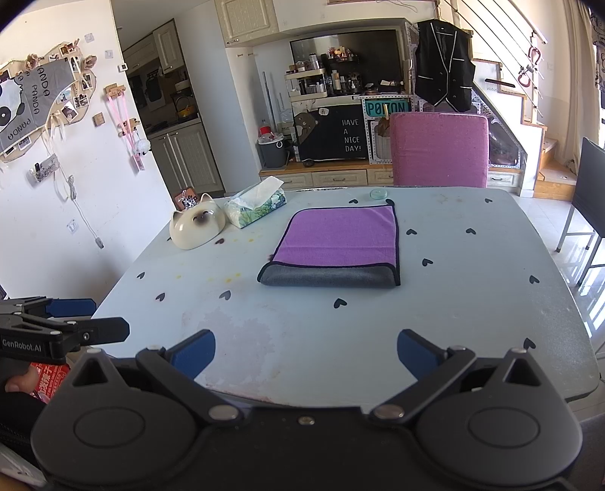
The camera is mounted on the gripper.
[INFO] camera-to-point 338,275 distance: 56.1 cm
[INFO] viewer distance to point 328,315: 51.2 cm
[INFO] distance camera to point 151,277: 70.7 cm
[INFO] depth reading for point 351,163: 229.5 cm
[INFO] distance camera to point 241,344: 49.3 cm
